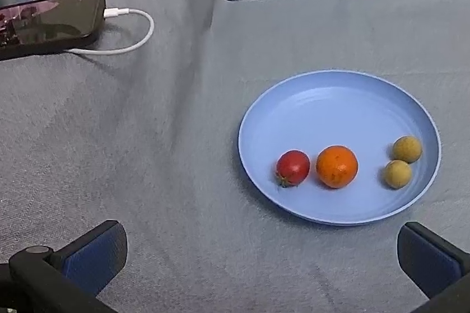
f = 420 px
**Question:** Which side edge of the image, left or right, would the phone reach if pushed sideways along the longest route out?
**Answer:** right

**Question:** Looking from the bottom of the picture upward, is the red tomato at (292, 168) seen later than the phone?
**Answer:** no

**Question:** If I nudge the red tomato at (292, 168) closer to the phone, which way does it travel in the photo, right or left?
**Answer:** left

